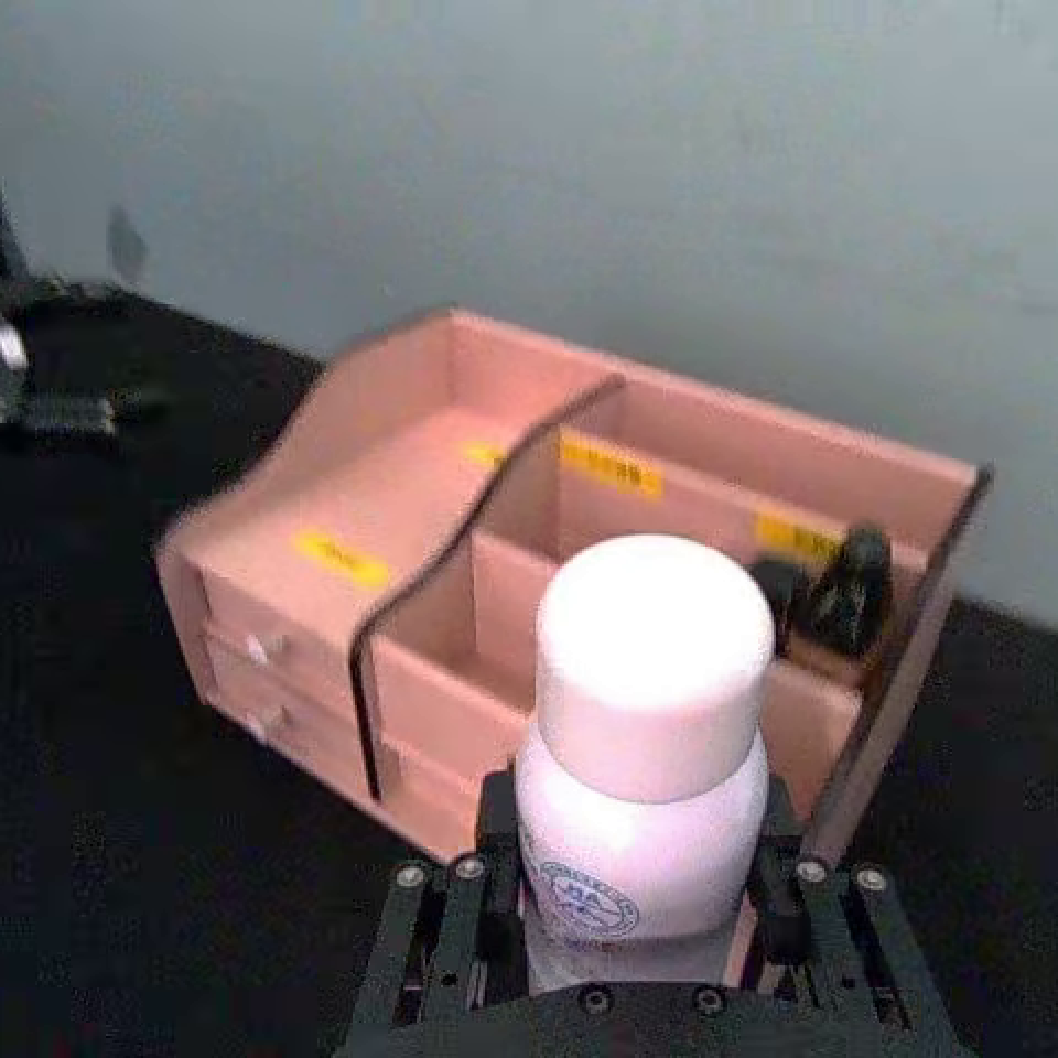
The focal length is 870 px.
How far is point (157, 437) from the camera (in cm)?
60.2
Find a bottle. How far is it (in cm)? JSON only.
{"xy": [640, 761], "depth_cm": 11.6}
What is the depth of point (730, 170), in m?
0.46
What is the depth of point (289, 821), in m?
0.35
